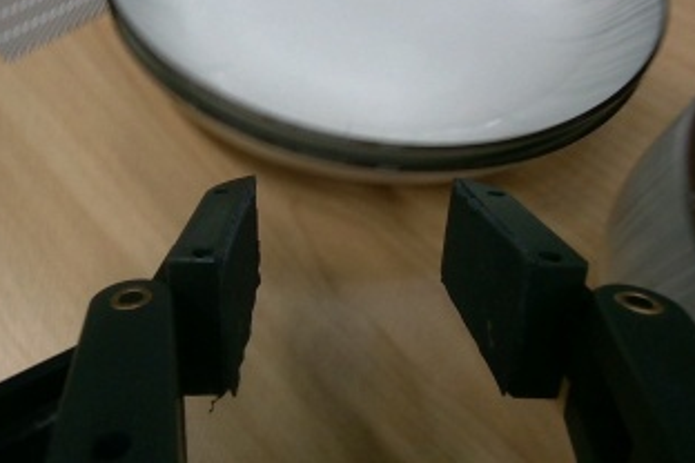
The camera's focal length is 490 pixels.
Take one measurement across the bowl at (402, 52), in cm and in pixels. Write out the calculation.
Real span ≈ 14.1 cm
Edges: (134, 52), (653, 52)
Span in pixels = 653 - 134 = 519 px
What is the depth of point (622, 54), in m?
0.141
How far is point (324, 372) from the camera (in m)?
0.122
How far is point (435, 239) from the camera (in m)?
0.143
